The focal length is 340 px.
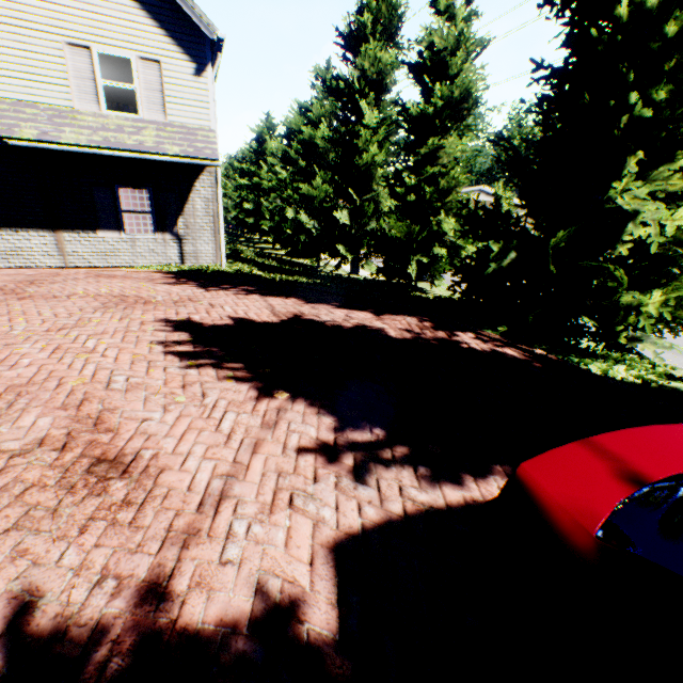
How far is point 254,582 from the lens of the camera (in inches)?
85.8

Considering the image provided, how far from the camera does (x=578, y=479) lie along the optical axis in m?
1.75

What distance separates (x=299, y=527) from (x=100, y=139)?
11788 mm

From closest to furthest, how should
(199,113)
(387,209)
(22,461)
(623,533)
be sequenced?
(623,533), (22,461), (199,113), (387,209)

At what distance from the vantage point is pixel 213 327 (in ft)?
19.0

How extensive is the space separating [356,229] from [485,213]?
8348 millimetres

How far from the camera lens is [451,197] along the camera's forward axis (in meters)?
11.0

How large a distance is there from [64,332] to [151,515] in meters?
4.14

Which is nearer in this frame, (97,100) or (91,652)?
(91,652)

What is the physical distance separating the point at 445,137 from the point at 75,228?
473 inches

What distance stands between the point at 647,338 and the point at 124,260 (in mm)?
14368

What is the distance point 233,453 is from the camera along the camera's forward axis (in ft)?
10.1

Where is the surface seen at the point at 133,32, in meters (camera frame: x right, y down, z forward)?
(-5.93, -8.83, 9.76)

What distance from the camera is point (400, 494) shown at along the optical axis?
2.92 meters

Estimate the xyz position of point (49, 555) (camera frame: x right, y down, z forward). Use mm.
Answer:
(-1801, 1320, 2107)

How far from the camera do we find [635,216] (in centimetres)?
588

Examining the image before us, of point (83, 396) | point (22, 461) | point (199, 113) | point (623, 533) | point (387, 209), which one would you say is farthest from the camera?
point (387, 209)

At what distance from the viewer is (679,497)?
5.26ft

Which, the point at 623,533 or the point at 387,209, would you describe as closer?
the point at 623,533

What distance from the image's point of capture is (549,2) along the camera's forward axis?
680 cm

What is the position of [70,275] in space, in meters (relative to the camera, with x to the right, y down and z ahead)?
(-7.75, -1.88, 9.78)

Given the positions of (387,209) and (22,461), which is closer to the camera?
(22,461)

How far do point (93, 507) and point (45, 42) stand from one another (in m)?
13.0
